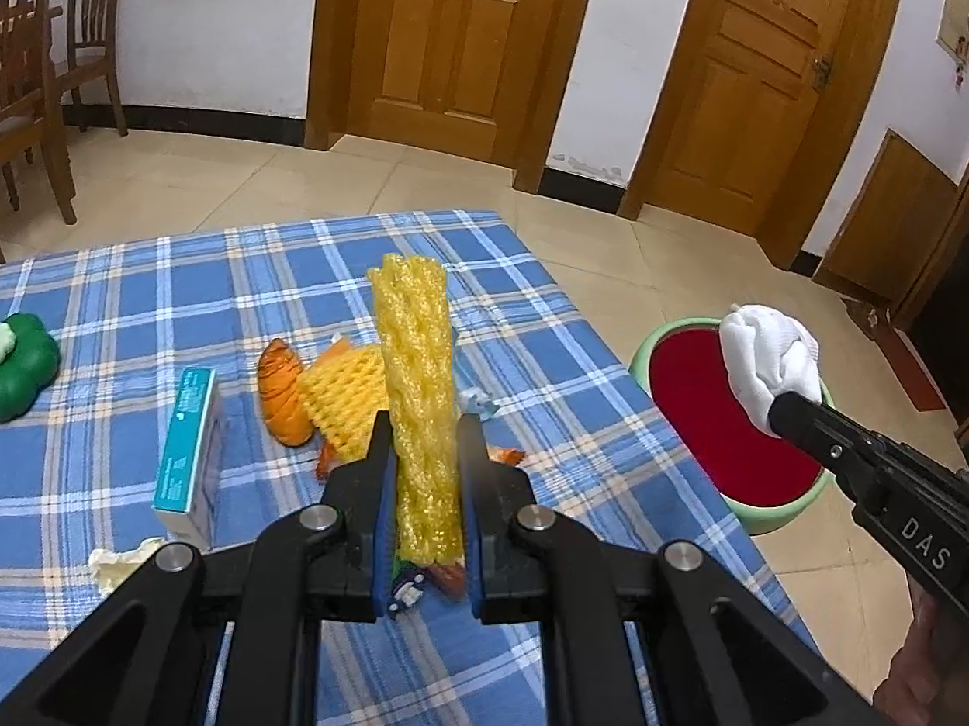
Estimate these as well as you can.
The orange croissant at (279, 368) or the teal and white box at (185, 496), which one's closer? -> teal and white box
